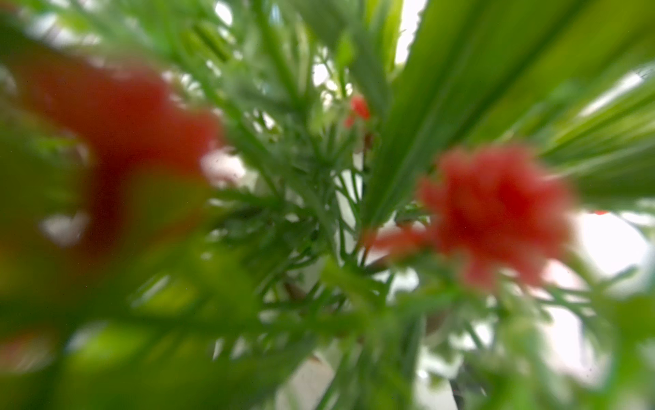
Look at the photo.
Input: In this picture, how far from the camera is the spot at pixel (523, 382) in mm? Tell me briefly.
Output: It's about 66mm away.
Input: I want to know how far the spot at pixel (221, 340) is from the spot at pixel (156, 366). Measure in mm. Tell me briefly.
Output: approx 20mm
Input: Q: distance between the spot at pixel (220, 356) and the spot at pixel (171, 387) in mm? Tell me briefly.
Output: 15mm or so.
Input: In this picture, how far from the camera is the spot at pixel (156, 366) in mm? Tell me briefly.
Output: 69mm from the camera.
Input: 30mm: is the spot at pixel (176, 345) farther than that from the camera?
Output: Yes.
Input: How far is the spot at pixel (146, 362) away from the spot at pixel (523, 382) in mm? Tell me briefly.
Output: Best guess: 111mm.
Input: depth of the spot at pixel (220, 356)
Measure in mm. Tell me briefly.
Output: 81mm.
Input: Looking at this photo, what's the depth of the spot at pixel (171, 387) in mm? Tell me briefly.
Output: The spot at pixel (171, 387) sits about 69mm away.
